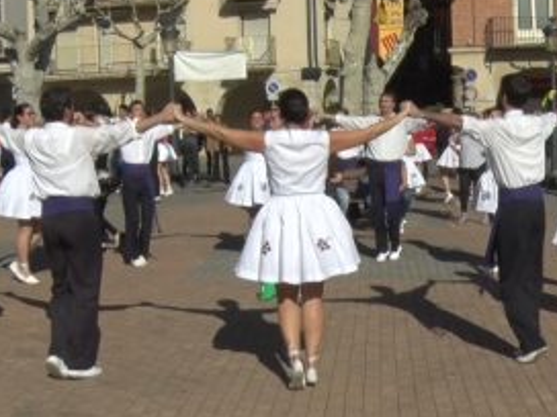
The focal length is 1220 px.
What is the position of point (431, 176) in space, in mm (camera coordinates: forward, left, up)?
(30057, -3767, 783)

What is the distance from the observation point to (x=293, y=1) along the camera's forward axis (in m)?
43.9

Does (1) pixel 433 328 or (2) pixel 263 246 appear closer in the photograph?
(2) pixel 263 246

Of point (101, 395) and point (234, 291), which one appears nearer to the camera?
point (101, 395)

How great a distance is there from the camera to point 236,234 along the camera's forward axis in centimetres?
1686

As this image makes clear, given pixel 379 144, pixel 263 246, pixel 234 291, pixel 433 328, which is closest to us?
pixel 263 246

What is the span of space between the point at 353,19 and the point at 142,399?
14424 millimetres

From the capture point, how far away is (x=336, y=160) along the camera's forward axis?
46.1 feet

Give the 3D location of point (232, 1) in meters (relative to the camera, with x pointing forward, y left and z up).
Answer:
(44.38, 1.67, 7.55)

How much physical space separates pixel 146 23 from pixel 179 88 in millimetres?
3162

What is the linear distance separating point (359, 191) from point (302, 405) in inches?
427

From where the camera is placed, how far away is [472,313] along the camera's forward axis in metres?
9.94

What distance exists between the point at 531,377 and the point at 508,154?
1465 millimetres

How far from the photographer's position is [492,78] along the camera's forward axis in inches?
1620

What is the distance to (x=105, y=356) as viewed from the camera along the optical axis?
8.42 m

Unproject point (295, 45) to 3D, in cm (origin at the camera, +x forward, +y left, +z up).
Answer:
(4390, -63, 586)

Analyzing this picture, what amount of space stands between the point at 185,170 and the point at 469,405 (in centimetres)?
2333

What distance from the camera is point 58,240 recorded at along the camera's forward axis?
774cm

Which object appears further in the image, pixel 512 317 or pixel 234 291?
pixel 234 291

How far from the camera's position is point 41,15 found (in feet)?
148

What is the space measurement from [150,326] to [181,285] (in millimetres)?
2347

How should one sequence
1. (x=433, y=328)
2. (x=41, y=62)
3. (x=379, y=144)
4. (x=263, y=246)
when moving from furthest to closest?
(x=41, y=62), (x=379, y=144), (x=433, y=328), (x=263, y=246)

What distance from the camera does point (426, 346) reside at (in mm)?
8608
